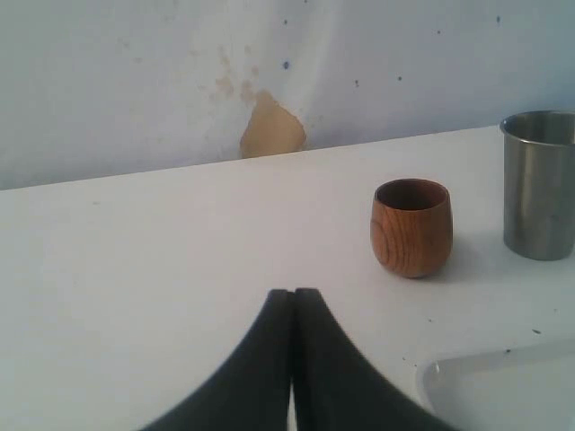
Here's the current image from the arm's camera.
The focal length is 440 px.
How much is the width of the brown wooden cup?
Around 7.1cm, I'd say.
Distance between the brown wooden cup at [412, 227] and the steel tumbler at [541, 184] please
It comes to 11.2cm.
